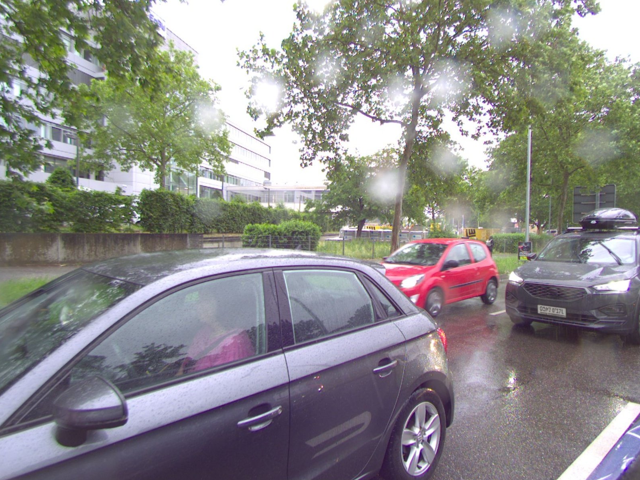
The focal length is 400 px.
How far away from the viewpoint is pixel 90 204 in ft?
51.6

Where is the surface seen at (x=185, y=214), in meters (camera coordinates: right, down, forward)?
(-6.55, -1.21, 19.41)

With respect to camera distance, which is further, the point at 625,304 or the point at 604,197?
the point at 604,197

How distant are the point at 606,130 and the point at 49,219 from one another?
92.2 ft

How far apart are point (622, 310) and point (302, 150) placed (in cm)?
1061

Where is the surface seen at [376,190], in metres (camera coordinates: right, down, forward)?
(4.62, -3.88, 32.62)

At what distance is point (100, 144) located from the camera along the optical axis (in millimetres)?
28513

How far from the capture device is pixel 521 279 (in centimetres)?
649

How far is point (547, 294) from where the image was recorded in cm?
608

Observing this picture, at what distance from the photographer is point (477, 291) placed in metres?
8.75

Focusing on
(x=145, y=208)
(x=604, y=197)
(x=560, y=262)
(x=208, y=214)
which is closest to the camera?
(x=560, y=262)

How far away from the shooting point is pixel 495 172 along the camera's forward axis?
26.6 m

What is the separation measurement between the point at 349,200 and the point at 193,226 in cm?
1571

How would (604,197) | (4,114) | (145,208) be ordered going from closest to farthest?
(4,114), (145,208), (604,197)

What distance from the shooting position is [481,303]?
29.6 ft

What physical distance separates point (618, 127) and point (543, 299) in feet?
60.9

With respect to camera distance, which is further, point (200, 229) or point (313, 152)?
point (200, 229)

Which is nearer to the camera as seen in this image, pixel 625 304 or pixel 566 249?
pixel 625 304

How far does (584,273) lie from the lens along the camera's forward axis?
587cm

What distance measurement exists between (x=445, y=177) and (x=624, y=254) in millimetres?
10841

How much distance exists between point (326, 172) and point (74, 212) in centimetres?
1008

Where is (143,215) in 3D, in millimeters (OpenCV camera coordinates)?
(-7605, -1030, 17083)

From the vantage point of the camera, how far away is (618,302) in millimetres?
5539
